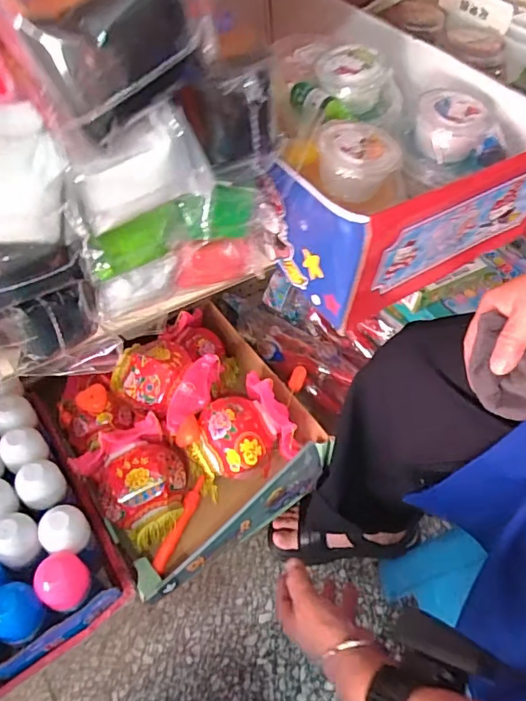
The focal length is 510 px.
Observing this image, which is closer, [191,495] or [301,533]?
[191,495]

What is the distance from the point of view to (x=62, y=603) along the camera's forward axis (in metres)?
0.541

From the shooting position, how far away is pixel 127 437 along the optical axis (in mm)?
679

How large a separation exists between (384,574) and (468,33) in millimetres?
764

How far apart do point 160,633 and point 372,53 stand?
79.6 cm

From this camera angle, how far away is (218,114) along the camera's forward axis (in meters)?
0.269

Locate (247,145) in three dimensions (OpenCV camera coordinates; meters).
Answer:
(-0.009, -0.117, 0.288)

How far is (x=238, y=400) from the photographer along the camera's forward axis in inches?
27.72

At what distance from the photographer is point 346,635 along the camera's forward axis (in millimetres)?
418

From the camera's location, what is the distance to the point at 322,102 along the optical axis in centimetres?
39.8

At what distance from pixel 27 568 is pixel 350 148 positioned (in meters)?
0.555

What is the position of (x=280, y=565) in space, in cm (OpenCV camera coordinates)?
(2.9, 35.2, 82.9)

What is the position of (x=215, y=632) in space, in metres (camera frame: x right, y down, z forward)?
(-0.073, 0.430, 0.769)

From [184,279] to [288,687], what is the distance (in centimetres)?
65.9

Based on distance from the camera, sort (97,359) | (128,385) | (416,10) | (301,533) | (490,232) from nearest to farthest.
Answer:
(97,359) → (490,232) → (416,10) → (128,385) → (301,533)

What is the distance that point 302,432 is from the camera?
0.737 metres

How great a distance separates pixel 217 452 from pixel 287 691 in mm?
372

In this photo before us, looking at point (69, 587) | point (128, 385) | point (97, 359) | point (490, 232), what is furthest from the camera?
point (128, 385)

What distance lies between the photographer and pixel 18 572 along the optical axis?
57.0 cm

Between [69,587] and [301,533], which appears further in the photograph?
[301,533]

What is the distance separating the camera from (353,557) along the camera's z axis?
0.837 meters

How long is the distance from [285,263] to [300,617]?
309mm
